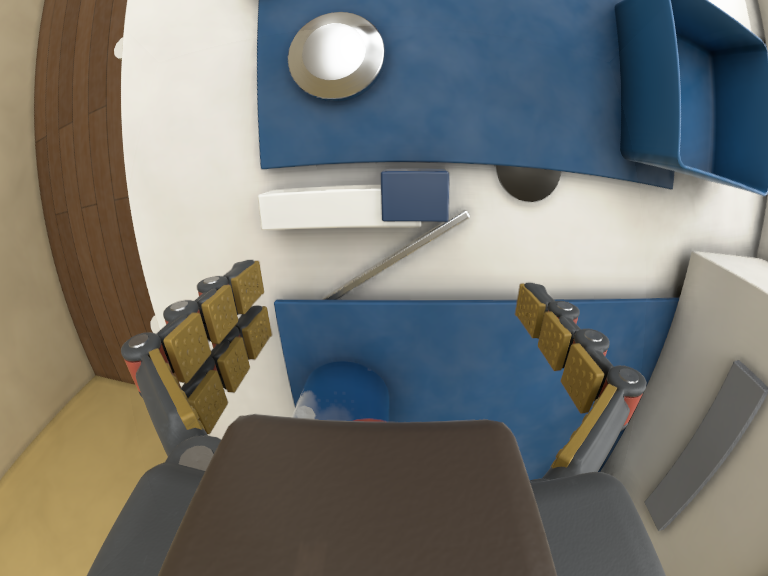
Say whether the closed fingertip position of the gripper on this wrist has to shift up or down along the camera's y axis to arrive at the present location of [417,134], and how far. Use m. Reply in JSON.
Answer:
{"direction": "up", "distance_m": 0.126}

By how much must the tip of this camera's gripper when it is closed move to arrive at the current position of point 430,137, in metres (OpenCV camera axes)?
(0.033, -0.124, 0.074)

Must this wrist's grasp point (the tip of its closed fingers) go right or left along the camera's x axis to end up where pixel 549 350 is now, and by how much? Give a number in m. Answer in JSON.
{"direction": "right", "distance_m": 0.066}

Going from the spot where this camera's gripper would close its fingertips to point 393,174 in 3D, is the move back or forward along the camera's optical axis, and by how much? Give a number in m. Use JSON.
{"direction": "forward", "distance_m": 0.061}

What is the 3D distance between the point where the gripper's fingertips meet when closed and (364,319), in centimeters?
13.6

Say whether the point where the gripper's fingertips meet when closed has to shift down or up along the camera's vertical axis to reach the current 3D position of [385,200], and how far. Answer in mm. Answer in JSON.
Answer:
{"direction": "up", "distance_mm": 69}

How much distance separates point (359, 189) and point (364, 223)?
1.03 inches

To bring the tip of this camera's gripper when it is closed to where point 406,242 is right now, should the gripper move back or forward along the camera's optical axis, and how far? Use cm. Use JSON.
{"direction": "forward", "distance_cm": 12.2}

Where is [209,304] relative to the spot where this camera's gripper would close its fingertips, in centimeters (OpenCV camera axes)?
(-7.0, 0.1, -5.3)

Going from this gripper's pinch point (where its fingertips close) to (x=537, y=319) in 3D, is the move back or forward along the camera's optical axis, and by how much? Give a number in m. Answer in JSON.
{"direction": "back", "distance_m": 0.028}

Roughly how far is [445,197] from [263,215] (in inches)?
5.65

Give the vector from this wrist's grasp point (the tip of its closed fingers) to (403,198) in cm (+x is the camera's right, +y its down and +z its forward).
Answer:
(1.1, -7.0, 6.7)

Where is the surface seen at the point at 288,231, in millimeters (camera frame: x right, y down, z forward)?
(-86, -51, 291)

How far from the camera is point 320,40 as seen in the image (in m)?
0.197

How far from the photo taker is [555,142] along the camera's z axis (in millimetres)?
236

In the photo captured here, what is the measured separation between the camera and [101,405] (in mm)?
1330

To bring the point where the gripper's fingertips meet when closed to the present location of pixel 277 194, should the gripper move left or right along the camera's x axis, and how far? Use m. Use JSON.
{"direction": "left", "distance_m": 0.087}

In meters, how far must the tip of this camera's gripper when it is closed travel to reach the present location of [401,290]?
0.140

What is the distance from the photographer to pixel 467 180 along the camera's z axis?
0.873 feet

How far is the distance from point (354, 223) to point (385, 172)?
46 millimetres
